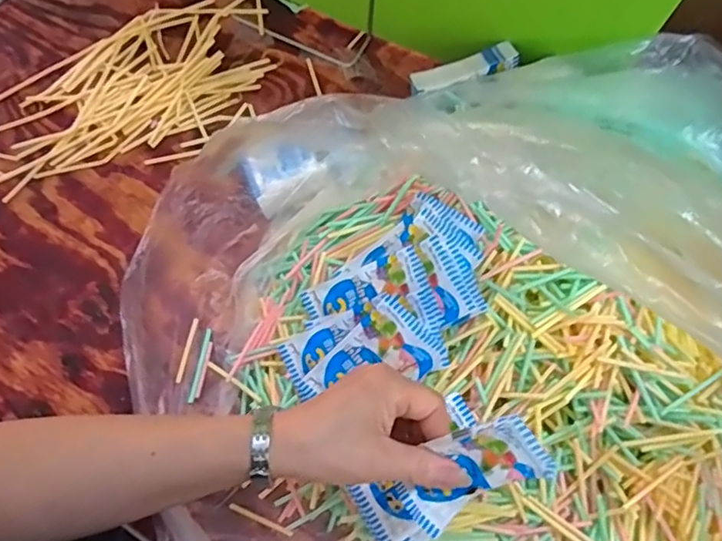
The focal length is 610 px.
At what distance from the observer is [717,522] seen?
426 mm

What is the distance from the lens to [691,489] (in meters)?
0.438

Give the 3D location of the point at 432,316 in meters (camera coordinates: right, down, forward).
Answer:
(0.055, 0.035, 0.470)

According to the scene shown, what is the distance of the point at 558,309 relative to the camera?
0.461 metres

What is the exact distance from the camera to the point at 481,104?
540mm

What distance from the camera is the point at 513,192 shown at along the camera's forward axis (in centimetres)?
39.0

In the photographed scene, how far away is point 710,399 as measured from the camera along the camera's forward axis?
44.8 centimetres

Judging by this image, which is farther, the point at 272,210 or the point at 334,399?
the point at 272,210

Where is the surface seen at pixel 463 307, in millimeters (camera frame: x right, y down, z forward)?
(78, 28, 466)

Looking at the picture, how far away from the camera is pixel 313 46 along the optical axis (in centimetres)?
64.7

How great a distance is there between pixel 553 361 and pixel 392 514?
0.165 meters

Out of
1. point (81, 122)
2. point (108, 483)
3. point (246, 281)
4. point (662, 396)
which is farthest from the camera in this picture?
point (81, 122)

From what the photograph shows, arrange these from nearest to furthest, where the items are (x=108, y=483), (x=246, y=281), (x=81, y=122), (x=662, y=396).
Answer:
(x=108, y=483) → (x=662, y=396) → (x=246, y=281) → (x=81, y=122)

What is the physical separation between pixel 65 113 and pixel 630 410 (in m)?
0.580

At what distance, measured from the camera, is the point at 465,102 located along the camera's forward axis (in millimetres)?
536

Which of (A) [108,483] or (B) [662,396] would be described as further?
(B) [662,396]

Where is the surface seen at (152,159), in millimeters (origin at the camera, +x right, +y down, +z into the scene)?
(-206, -109, 600)

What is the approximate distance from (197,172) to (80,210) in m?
0.157

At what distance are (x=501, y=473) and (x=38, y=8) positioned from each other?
0.658 m

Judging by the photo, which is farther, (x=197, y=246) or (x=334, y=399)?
(x=197, y=246)

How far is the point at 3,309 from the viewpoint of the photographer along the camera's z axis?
556 millimetres

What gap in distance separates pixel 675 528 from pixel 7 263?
60.0 centimetres

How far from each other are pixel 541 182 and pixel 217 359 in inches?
12.58
